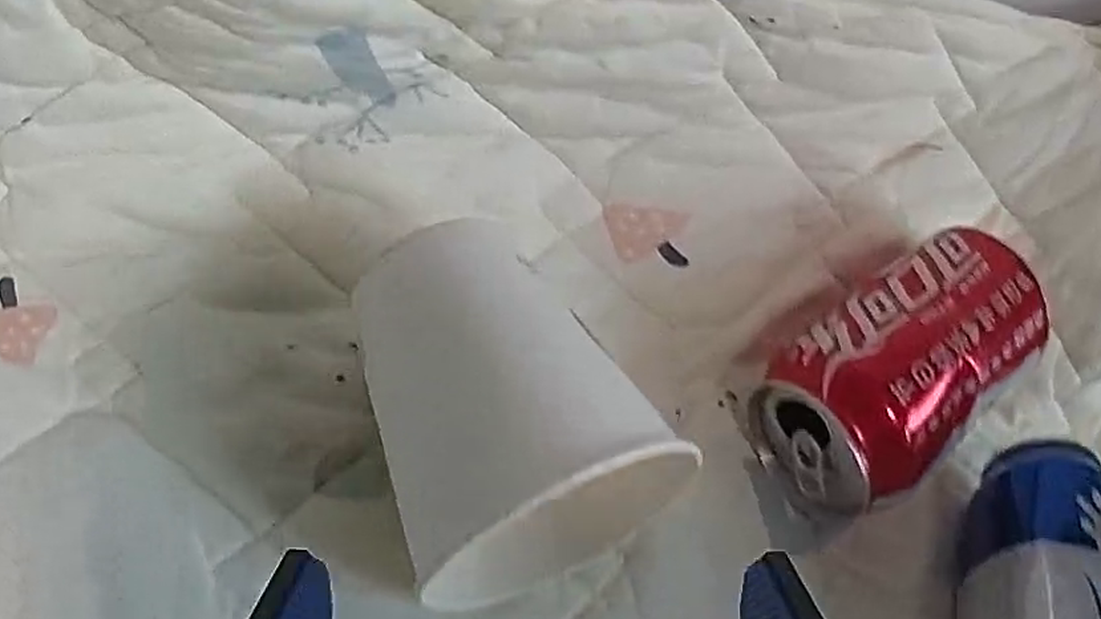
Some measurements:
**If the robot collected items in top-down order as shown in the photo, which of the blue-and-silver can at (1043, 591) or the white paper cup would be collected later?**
the blue-and-silver can

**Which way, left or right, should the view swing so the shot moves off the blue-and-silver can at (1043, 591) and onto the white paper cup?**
left

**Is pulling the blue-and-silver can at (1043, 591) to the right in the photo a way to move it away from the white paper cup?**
yes

